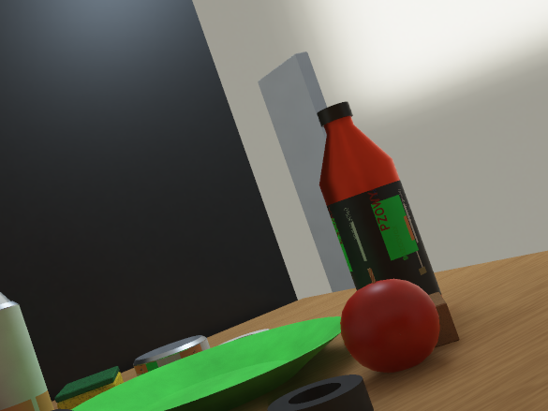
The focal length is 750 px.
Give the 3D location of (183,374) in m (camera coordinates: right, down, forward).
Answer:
(-0.089, 0.167, 0.729)

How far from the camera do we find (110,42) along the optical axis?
1196mm

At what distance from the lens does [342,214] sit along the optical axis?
655 millimetres

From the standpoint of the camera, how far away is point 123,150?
3.831ft

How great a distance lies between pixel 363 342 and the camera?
47.9cm

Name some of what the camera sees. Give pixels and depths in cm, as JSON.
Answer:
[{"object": "can", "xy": [5, 366], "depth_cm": 61.1}, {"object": "plate", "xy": [208, 379], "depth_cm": 70.5}]

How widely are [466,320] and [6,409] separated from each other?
0.382 m

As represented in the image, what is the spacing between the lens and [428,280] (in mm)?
651

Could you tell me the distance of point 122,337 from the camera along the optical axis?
43.41 inches

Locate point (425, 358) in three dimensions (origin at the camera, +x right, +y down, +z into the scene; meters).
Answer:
(0.099, 0.099, 0.491)

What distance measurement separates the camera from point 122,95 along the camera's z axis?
1.187m

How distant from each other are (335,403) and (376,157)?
296 millimetres

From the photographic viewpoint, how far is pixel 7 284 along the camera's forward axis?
40.73 inches
